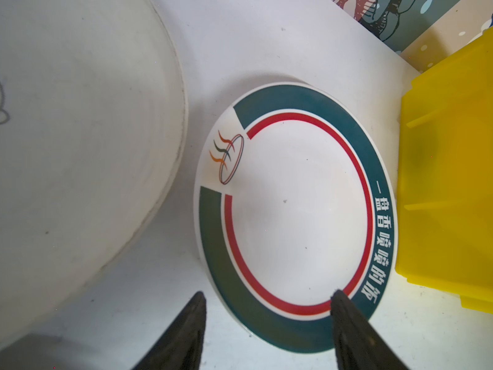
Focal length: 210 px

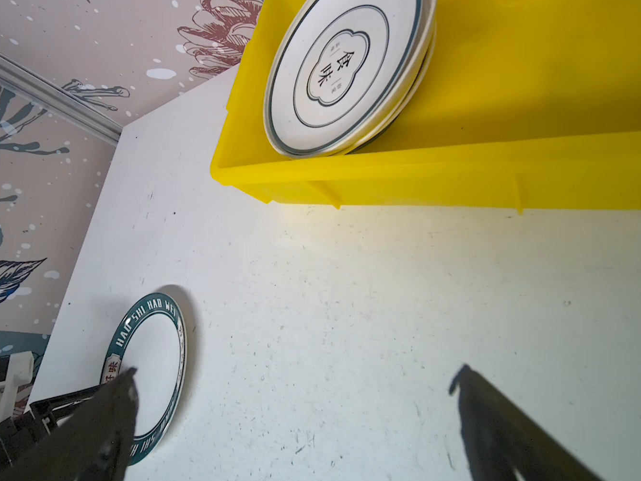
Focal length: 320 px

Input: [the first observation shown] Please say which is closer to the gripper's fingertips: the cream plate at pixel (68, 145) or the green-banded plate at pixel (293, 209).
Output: The green-banded plate
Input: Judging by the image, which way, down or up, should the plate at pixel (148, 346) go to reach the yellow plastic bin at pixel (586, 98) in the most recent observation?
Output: Up
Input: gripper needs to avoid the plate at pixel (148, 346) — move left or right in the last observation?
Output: Right
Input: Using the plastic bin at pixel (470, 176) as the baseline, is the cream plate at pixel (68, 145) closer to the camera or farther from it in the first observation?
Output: Closer
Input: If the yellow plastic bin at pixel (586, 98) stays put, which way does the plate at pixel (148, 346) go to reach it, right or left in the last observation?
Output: Right
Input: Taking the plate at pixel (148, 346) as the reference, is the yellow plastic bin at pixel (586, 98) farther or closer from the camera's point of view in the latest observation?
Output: Closer
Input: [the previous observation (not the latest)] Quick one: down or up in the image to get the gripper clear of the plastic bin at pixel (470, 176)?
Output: Down
